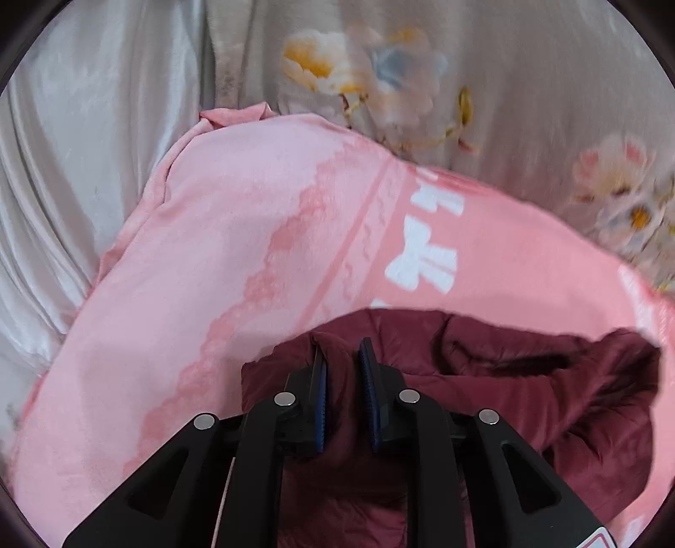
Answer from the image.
### Is it the pink blanket at [252, 232] or the spot at pixel [130, 372] that's closer to the camera?
spot at pixel [130, 372]

### what is distance of the spot at pixel [480, 350] to the camera
[inches] Leave out the unit.
8

### Quick one: depth of the spot at pixel [233, 234]? [inches] Leave out the unit.
11

